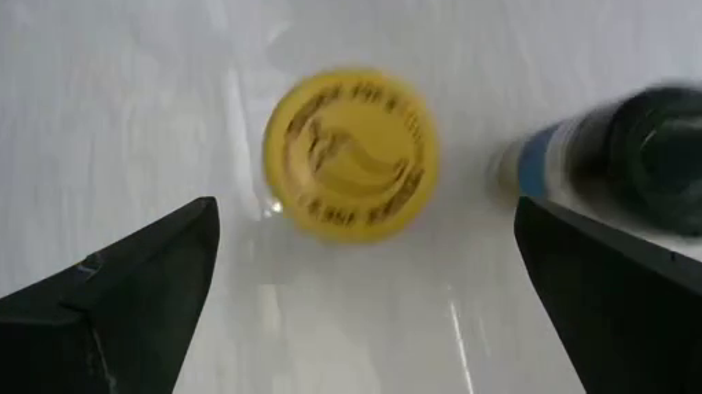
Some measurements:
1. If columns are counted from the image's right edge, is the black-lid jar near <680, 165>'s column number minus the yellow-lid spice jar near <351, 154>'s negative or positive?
negative
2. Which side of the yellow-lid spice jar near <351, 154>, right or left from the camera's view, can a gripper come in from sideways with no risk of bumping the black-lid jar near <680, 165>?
left
